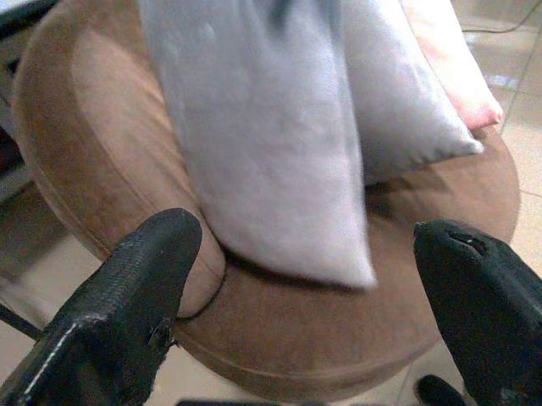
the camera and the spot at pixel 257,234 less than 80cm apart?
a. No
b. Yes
b
